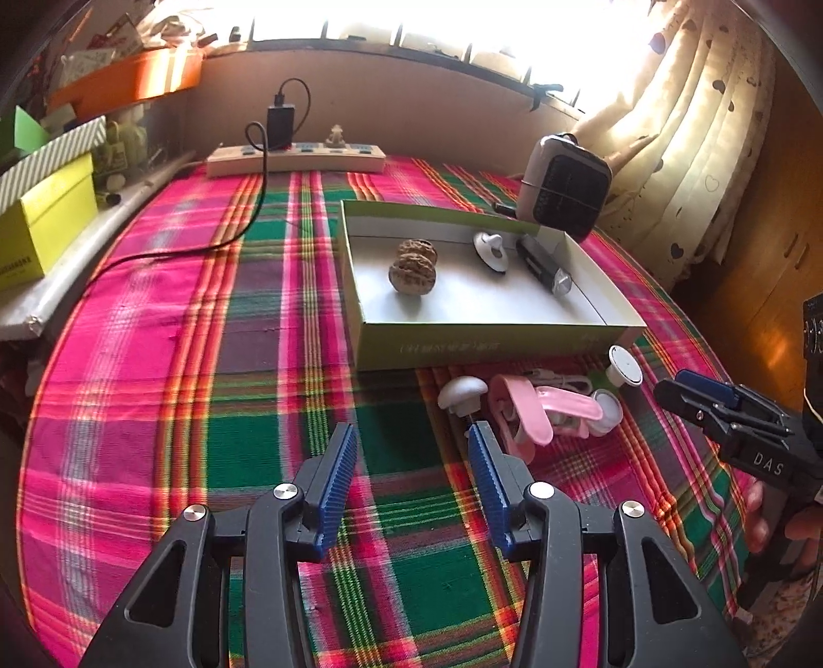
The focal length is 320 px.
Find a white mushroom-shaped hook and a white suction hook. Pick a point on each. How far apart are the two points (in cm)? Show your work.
White mushroom-shaped hook: at (458, 397), depth ≈ 14.7 cm
White suction hook: at (489, 249), depth ≈ 25.4 cm
Offset in the image plane ≈ 11.6 cm
Depth offset = 25.4 − 14.7 = 10.7 cm
Distance = √(offset in the image plane² + depth offset²) = √(11.6² + 10.7²) = 15.8 cm
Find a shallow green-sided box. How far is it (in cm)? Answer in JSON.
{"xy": [550, 328], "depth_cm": 17.7}
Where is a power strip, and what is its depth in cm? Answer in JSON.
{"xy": [307, 156], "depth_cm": 34.8}
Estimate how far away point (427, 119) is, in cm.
49.3
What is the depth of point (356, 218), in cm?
24.3
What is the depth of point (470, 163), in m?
0.571
